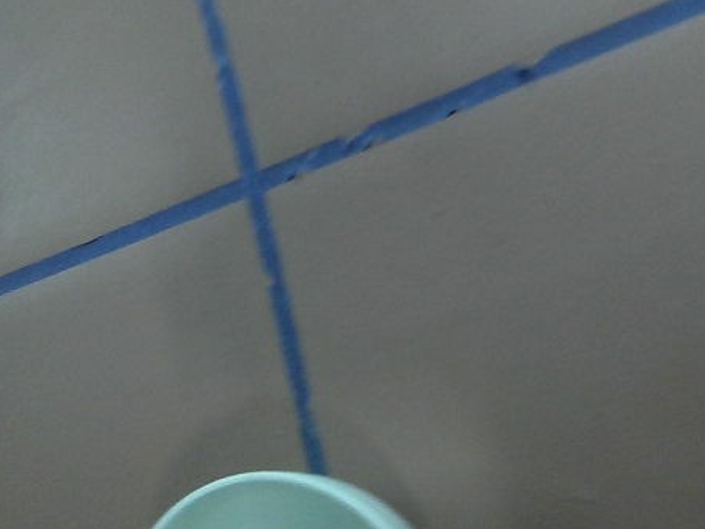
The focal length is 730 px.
Prompt: Identify whichever of the spot at pixel (594, 77) and the spot at pixel (313, 103) lies farther from the camera.
Response: The spot at pixel (313, 103).

Prompt: Identify whichever of the spot at pixel (320, 314) and the spot at pixel (666, 339) lies farther from the camera.
Response: The spot at pixel (320, 314).

Prompt: Identify whichever of the spot at pixel (671, 41) and the spot at pixel (62, 290) lies farther from the camera.
Response: The spot at pixel (62, 290).

Prompt: How far is the spot at pixel (414, 186) from where the picture was taken?
Response: 297 millimeters.

Prompt: How long would a straight line from the spot at pixel (62, 290) to the spot at pixel (671, 41) be?
Response: 293 millimeters.

